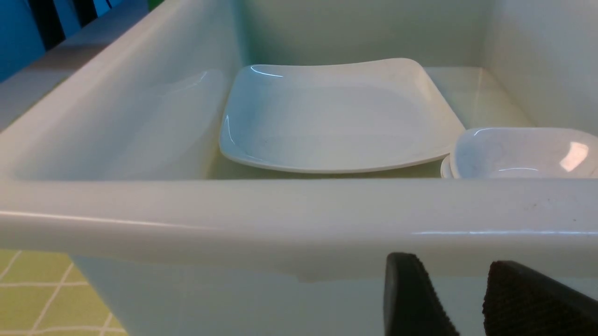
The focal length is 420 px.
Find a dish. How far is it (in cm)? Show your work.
Location: (347, 118)
Opposite edges: (222, 122), (453, 112)
Apparent span = √((453 - 222)² + (122 - 112)²) = 231 px
Physical span ≈ 24.1 cm
Depth = focal length · physical span / apparent span = 420 · 24.1 / 231 = 43.8 cm
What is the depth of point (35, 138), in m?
0.18
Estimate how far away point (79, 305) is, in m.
0.28
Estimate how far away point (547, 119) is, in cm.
41.6
